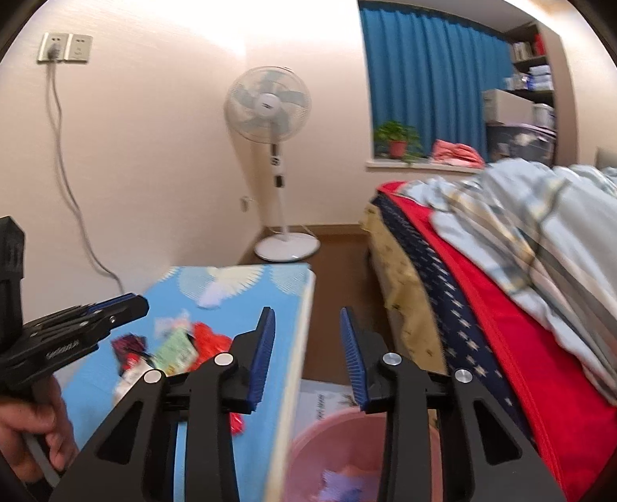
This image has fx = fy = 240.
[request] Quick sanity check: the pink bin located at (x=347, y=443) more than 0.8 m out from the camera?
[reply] No
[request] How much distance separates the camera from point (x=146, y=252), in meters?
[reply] Approximately 0.595 m.
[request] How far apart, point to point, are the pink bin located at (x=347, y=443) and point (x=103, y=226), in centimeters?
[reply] Best guess: 70.8 cm.
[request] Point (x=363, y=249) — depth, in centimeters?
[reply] Roughly 148.2 cm from the viewpoint.
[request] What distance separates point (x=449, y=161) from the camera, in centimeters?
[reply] 142.5 cm from the camera.
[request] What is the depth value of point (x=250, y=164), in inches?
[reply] About 58.2 in from the camera.
